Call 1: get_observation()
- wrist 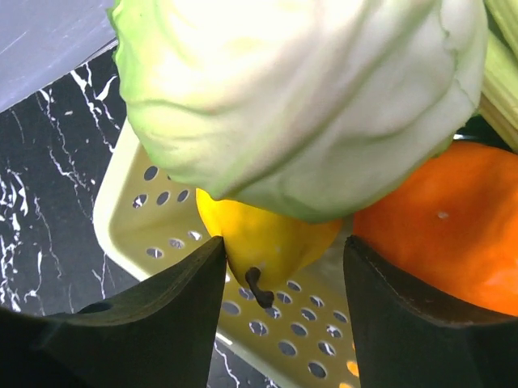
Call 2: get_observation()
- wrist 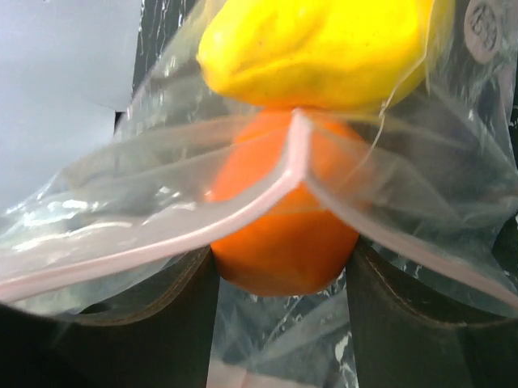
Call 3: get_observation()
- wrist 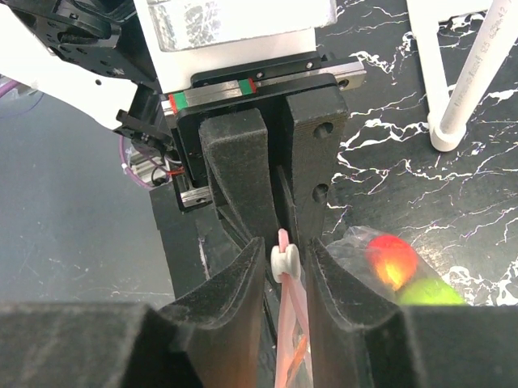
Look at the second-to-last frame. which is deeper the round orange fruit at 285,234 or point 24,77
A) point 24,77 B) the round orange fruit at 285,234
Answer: A) point 24,77
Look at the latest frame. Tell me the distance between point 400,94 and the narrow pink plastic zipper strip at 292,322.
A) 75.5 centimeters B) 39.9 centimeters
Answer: B) 39.9 centimeters
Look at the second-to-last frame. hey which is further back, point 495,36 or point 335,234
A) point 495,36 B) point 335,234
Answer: A) point 495,36
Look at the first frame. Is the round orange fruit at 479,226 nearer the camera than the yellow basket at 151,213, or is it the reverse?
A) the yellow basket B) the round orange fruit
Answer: B) the round orange fruit
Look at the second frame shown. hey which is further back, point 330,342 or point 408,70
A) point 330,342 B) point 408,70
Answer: A) point 330,342
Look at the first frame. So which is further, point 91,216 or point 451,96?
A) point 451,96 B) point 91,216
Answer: B) point 91,216
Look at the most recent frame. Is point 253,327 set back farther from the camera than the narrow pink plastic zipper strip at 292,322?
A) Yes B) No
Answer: B) No
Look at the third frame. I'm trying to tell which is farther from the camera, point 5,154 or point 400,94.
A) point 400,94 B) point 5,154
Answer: B) point 5,154
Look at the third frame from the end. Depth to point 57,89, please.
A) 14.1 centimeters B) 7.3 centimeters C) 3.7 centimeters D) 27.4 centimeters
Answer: D) 27.4 centimeters
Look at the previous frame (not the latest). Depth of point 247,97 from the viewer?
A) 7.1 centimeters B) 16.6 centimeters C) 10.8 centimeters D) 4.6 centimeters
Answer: C) 10.8 centimeters
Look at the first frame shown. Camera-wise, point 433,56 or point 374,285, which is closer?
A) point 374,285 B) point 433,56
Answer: B) point 433,56
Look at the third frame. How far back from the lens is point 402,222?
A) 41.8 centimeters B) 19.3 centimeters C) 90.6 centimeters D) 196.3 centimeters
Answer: A) 41.8 centimeters
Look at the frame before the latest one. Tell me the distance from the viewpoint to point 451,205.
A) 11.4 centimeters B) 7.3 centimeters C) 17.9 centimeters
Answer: C) 17.9 centimeters
